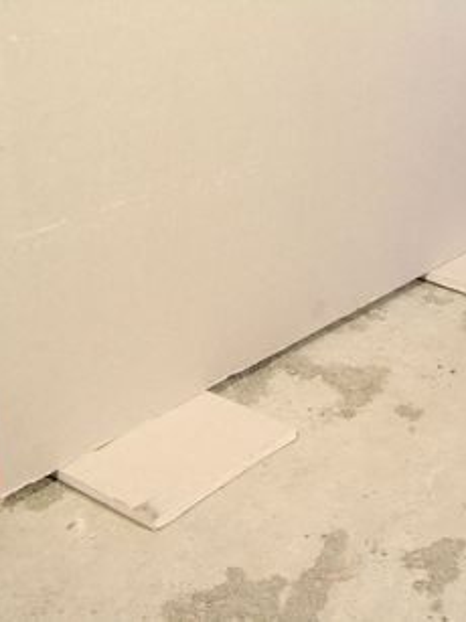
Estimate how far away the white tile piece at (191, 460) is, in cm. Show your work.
Opposite edges: (57, 477), (296, 431)
Physical span ≈ 24.9 cm
Apparent span = √((296 - 57)² + (477 - 431)²) = 243 px
Focal length ≈ 1030 px
Distance = focal length · physical span / apparent span = 1030 · 24.9 / 243 = 105.5 cm
